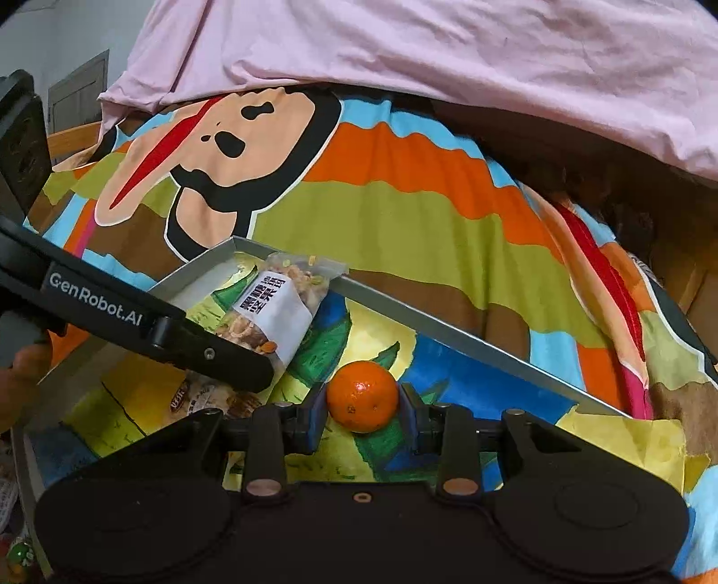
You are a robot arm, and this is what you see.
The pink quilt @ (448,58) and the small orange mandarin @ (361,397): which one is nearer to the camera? the small orange mandarin
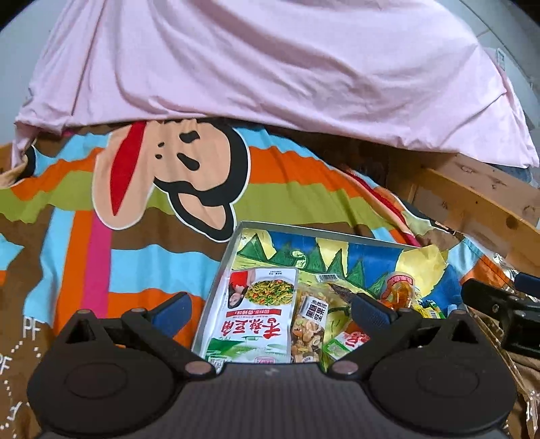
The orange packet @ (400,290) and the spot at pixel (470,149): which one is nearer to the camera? the orange packet @ (400,290)
